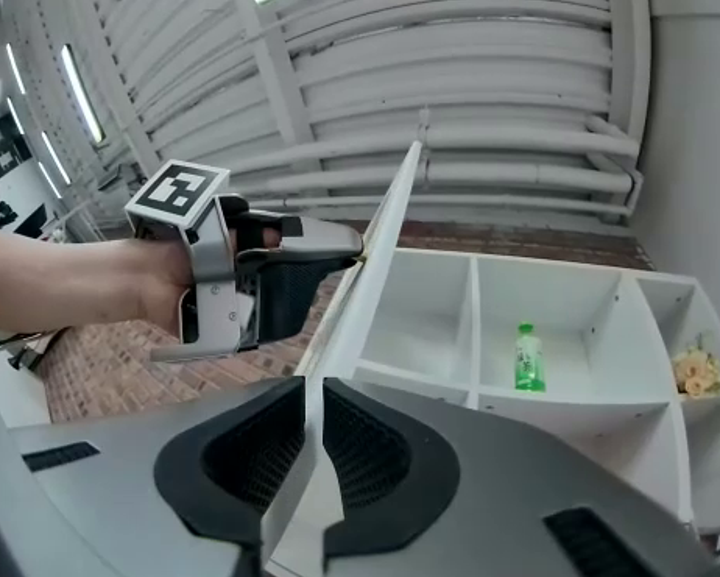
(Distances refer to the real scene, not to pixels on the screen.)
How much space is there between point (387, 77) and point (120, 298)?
1510mm

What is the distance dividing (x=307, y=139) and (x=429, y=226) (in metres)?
0.942

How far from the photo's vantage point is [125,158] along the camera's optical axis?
187.9 centimetres

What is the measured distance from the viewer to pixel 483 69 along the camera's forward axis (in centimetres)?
86.9

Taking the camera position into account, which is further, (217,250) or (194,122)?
(194,122)

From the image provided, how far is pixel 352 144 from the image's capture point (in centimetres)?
98.7

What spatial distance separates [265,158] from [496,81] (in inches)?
52.88

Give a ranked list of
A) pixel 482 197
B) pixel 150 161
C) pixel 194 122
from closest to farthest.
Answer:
pixel 482 197, pixel 194 122, pixel 150 161

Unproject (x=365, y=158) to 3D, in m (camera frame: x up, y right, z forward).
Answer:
(0.815, 0.055, 1.356)

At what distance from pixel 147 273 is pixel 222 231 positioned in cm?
6.5

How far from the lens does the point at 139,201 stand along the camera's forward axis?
12.0cm

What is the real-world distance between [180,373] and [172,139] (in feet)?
7.515

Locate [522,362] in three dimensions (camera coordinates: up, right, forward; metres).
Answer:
(-0.157, 0.338, 0.449)

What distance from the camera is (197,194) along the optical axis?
0.444ft

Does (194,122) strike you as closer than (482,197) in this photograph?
No

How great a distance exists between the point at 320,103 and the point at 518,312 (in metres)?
1.495

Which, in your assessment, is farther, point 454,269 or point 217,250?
point 454,269

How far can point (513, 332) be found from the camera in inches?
24.90

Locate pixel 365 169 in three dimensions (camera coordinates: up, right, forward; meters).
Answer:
(0.595, 0.041, 1.096)

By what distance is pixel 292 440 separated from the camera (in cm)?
10.0

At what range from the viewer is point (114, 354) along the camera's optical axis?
82.7 cm

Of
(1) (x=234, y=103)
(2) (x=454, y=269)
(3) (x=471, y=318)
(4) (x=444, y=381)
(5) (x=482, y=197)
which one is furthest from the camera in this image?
(1) (x=234, y=103)

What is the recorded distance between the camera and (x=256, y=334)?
0.184 metres
